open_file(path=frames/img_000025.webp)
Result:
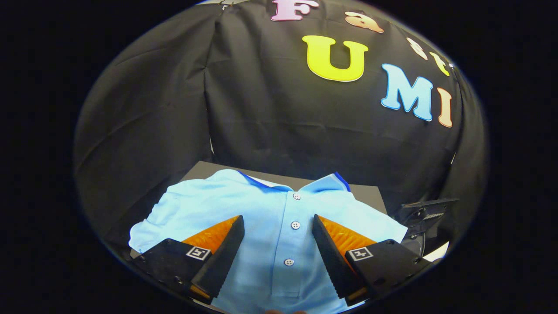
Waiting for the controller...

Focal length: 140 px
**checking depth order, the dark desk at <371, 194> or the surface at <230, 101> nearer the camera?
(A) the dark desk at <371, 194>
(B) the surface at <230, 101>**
(A) the dark desk at <371, 194>

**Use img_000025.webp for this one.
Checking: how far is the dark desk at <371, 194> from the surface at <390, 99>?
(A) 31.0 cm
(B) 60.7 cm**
(B) 60.7 cm

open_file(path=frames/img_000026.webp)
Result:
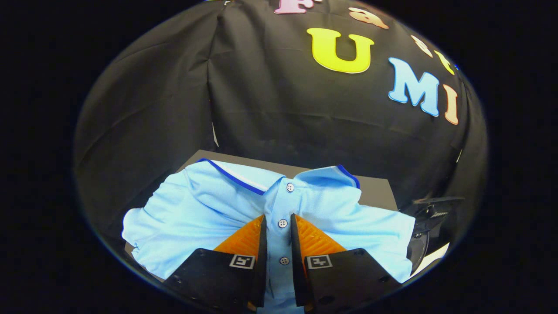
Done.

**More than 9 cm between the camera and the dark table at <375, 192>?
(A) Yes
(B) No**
(A) Yes

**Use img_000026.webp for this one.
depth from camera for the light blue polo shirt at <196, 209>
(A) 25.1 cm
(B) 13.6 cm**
(B) 13.6 cm

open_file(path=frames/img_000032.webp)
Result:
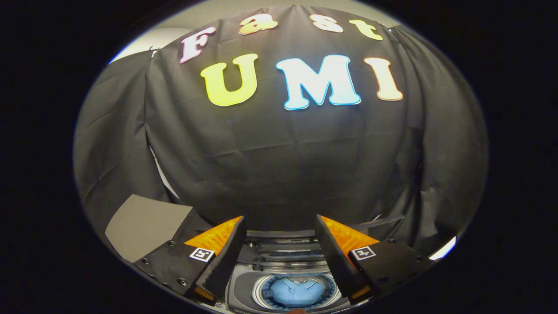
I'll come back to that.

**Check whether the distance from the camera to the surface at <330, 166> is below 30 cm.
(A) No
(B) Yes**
(A) No

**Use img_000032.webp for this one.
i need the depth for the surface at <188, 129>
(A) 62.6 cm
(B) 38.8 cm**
(A) 62.6 cm

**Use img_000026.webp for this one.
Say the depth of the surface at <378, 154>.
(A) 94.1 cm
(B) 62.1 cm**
(B) 62.1 cm

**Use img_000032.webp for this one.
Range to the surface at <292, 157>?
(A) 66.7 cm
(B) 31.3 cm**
(A) 66.7 cm

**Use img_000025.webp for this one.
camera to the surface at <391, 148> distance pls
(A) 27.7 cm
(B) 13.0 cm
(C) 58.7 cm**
(C) 58.7 cm

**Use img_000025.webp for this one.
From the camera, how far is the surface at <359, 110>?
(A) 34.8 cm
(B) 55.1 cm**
(B) 55.1 cm

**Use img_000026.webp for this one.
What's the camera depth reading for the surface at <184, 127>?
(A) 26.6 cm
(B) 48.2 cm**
(B) 48.2 cm

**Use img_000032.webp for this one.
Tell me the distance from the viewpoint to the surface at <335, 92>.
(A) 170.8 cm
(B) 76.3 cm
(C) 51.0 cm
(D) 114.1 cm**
(C) 51.0 cm

